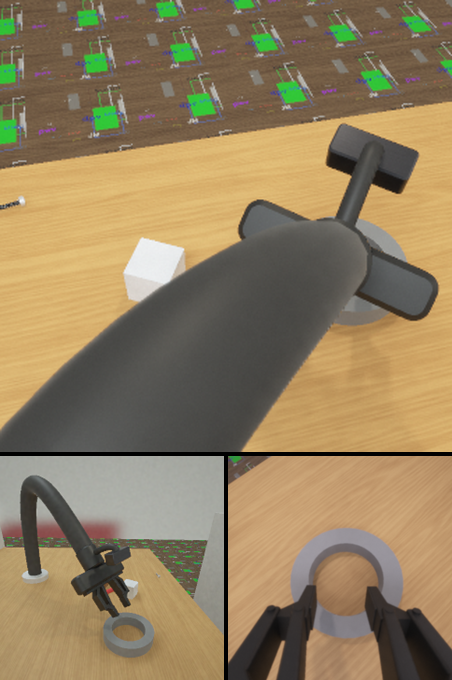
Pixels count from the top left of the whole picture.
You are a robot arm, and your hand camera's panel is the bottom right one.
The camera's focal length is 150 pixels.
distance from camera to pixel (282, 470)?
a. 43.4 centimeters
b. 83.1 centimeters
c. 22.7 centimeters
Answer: c
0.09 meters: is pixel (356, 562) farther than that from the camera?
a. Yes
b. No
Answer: a
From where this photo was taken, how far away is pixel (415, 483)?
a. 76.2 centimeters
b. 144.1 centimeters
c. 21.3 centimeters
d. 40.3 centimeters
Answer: c
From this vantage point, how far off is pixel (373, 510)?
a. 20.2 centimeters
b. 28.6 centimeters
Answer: a
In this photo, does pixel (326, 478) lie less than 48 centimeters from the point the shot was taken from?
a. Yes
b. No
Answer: a
